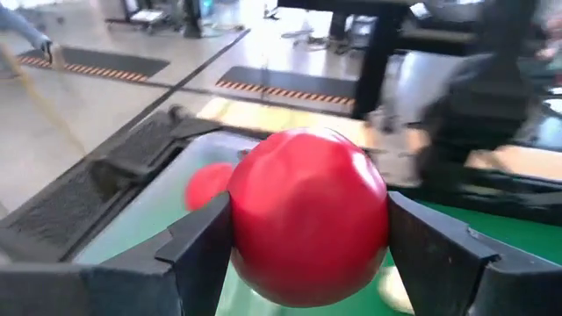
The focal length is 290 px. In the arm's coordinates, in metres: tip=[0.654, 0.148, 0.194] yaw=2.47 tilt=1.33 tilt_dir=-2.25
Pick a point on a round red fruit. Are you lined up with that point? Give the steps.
Round red fruit: at (306, 215)
Going straight down, the gripper lands at: (309, 210)
Error right in the image ≈ -0.004 m
Error up in the image ≈ -0.019 m
Image right, in the arm's axes = (cos(yaw), sin(yaw)) = (cos(2.47), sin(2.47)) = (-0.783, 0.622)
Image up, in the arm's axes = (-sin(yaw), cos(yaw)) = (-0.622, -0.783)
Move = error right * image right + error up * image up = -0.004 * (-0.783, 0.622) + (-0.019) * (-0.622, -0.783) = (0.015, 0.012) m
Goal = tip + move = (0.654, 0.148) + (0.015, 0.012) = (0.669, 0.160) m
Length of the move = sqrt(0.015^2 + 0.012^2) = 0.019 m
Lined up (within 0.02 m)? 0.019 < 0.02, so yes
